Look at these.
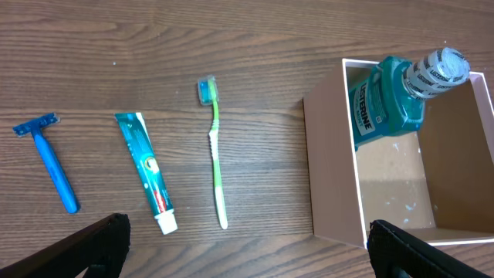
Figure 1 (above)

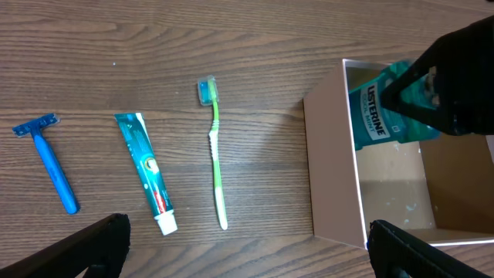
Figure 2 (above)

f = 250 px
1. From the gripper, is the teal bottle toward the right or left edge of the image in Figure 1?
right
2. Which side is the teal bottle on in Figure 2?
right
